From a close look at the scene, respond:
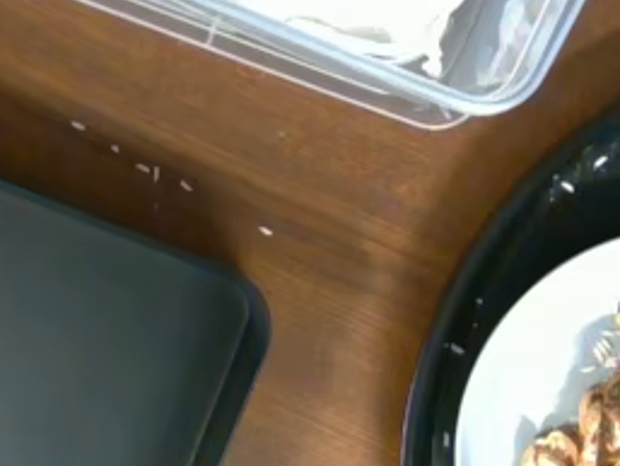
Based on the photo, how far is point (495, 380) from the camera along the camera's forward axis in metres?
0.34

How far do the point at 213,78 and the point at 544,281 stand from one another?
164mm

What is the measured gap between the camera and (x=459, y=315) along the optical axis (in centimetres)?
33.9

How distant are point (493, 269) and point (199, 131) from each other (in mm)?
141

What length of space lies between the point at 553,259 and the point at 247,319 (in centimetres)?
13.7

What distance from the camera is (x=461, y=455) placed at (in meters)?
0.34

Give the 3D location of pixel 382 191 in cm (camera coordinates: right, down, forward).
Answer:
(3.1, -1.8, 34.7)

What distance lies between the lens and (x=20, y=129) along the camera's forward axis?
0.34 meters

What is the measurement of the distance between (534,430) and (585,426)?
0.070 feet

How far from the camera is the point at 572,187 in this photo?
0.34 meters

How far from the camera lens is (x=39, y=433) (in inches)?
13.61

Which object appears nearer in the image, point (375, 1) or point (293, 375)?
point (375, 1)

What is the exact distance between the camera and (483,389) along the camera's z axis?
341 mm

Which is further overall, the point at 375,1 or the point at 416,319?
the point at 416,319

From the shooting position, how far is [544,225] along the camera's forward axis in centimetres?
34.6

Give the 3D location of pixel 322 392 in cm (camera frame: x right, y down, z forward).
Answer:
(0.5, 7.1, 35.2)

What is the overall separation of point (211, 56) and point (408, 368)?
0.16 meters

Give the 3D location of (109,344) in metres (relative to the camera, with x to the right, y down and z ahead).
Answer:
(-0.089, 0.049, 0.344)

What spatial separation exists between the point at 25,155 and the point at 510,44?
0.21 metres

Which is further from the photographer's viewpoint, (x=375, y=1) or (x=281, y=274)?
(x=281, y=274)

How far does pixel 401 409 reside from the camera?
13.91 inches
